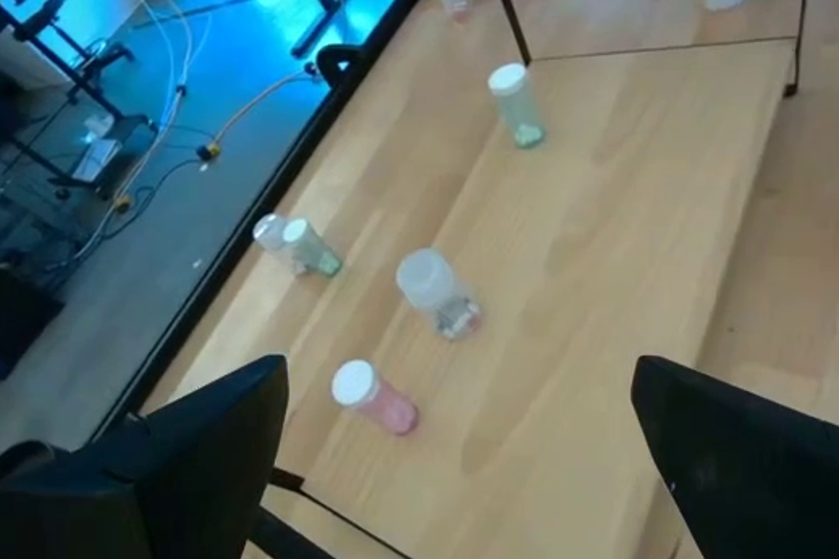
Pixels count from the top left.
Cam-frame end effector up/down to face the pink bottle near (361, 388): Down.
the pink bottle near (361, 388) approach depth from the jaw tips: 15.6 centimetres.
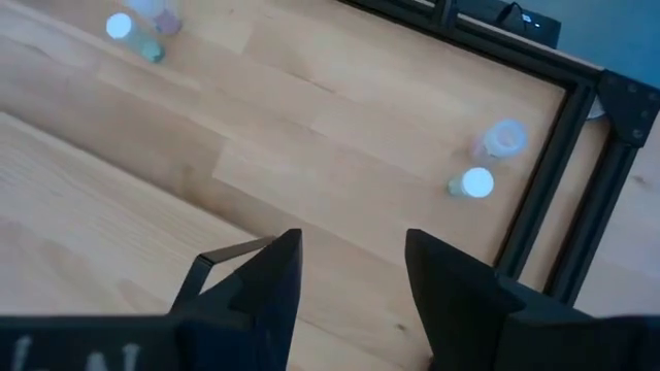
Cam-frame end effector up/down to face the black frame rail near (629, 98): Up.
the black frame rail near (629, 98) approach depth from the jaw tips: 23.2 centimetres.
